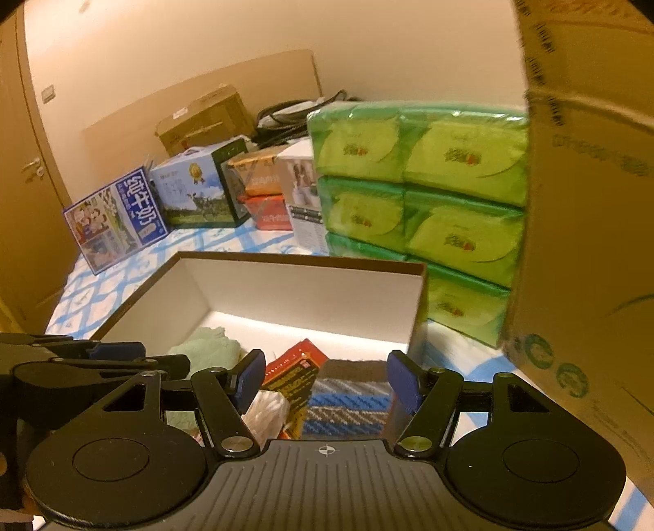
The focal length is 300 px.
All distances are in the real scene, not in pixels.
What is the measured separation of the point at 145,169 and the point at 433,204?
77.9 centimetres

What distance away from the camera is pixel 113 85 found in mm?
1029

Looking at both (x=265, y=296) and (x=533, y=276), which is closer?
(x=533, y=276)

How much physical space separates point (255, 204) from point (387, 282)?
434 millimetres

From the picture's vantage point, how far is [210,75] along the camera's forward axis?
47.65 inches

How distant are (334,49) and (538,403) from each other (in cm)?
160.0

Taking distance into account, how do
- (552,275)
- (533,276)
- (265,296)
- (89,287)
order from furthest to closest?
(89,287) > (265,296) > (533,276) > (552,275)

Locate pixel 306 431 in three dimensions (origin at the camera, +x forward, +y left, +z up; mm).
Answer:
(262, 18, -139)

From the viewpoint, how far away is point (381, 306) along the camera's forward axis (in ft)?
1.032

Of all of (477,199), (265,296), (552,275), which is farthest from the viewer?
(265,296)

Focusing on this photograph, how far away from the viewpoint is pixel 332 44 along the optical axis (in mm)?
1147

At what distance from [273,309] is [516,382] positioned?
0.340 m

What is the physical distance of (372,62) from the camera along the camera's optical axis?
1.008 meters

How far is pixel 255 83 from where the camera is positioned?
132.8 centimetres

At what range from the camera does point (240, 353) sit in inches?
13.94

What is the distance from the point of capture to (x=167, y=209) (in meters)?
0.791

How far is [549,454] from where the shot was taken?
0.144 ft

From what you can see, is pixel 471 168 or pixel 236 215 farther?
pixel 236 215

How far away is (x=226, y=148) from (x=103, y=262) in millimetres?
500

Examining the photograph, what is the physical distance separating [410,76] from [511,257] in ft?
3.192

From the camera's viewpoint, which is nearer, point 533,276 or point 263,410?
point 533,276

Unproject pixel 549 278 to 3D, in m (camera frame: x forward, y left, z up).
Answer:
(0.201, -0.183, 0.003)

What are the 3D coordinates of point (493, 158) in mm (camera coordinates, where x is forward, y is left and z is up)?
(216, -143, 106)
